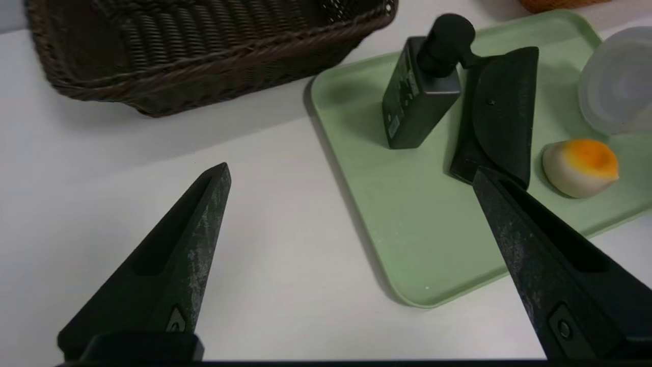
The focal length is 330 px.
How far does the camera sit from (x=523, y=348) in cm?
29.4

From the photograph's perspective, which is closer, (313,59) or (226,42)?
(313,59)

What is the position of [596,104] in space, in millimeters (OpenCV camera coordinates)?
(304, -91, 363)

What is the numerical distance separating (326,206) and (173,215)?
0.239 m

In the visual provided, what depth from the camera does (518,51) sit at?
0.361 m

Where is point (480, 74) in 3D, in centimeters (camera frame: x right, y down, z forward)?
(16.9, -12.2, 35.6)

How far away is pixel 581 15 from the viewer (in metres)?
0.426

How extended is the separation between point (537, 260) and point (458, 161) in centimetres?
26.3

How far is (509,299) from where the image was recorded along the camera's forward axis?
308 mm

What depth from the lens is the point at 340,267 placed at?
1.009 feet

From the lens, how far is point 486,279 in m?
0.310

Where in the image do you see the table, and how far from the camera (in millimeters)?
(101, 167), 324 millimeters

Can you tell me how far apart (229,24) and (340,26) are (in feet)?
0.552

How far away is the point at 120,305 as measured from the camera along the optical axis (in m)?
0.066

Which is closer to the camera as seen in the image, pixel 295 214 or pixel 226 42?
pixel 295 214

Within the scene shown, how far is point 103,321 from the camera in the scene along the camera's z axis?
0.063 metres

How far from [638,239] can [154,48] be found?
553mm

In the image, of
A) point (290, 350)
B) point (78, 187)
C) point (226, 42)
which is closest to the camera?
point (290, 350)
